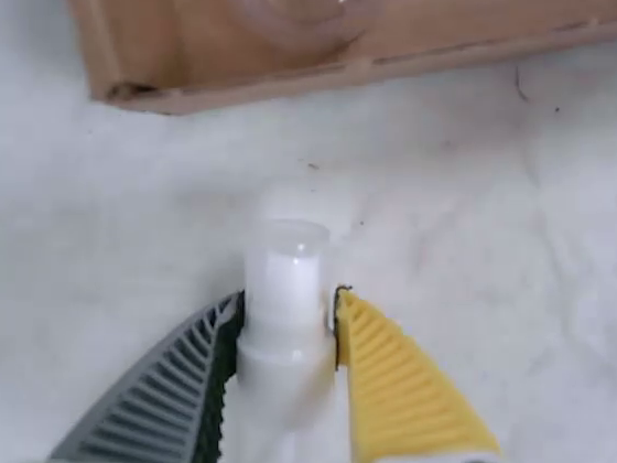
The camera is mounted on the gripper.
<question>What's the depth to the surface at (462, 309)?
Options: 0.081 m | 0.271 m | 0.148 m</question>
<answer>0.148 m</answer>
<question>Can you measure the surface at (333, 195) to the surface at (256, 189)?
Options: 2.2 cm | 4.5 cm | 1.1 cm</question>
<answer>2.2 cm</answer>
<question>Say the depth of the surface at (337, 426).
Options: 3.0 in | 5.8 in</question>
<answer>5.8 in</answer>
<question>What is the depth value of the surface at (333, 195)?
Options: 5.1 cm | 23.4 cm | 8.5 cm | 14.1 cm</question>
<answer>14.1 cm</answer>
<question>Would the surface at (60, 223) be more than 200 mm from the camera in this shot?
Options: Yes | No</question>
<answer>No</answer>
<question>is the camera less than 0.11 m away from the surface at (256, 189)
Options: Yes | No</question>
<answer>No</answer>
